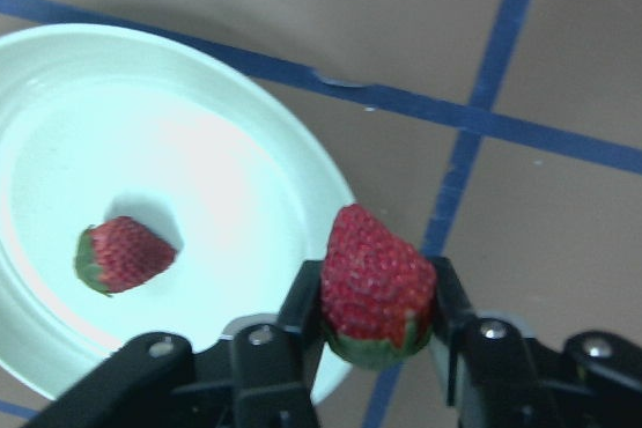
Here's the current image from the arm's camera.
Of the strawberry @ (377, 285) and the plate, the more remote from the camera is the plate.
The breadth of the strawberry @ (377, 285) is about 2.6 cm.
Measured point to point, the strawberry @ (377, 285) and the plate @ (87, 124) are 15.2 cm apart.
